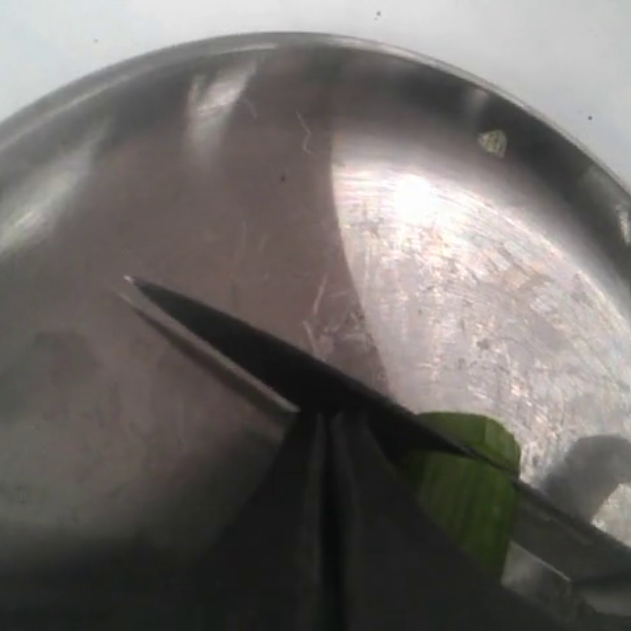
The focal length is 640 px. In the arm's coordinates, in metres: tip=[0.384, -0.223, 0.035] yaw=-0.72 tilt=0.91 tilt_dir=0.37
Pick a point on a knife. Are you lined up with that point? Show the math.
Knife: pixel (230, 345)
Where the gripper would land if it went straight down: (282, 471)
Error right in the picture ≈ -0.015 m
Error up in the picture ≈ 0.024 m
Picture right, in the arm's axes = (cos(yaw), sin(yaw)) = (cos(-0.72), sin(-0.72)) = (0.752, -0.659)
Picture up, in the arm's axes = (-sin(yaw), cos(yaw)) = (0.659, 0.752)
Move = error right × picture right + error up × picture up = -0.015 × (0.752, -0.659) + 0.024 × (0.659, 0.752) = (0.005, 0.028) m
Target = tip + move = (0.384, -0.223) + (0.005, 0.028) = (0.389, -0.195) m
Distance to move = √(0.005² + 0.028²) = 0.028 m
Lined up (within 0.02 m)? 0.028 ≥ 0.02, so no
